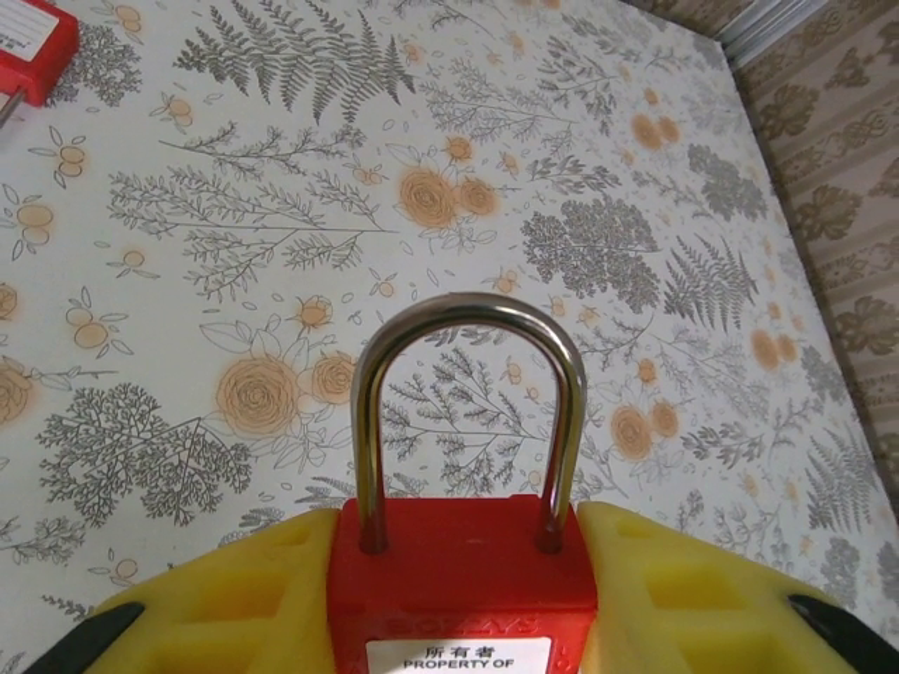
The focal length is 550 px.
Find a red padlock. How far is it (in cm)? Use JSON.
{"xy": [482, 586], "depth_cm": 7.3}
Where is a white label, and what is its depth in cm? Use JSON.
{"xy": [467, 652], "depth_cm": 7.4}
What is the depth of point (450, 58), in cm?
42.1
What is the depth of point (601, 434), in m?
0.38
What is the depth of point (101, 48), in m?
0.29
